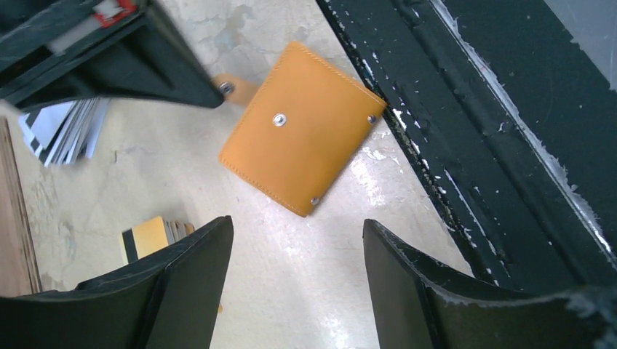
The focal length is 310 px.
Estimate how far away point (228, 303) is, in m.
0.266
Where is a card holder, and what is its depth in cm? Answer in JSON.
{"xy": [302, 134], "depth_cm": 22.5}
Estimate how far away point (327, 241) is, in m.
0.239
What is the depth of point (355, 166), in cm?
23.5
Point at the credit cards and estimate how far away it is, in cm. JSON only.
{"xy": [149, 236], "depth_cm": 26.2}
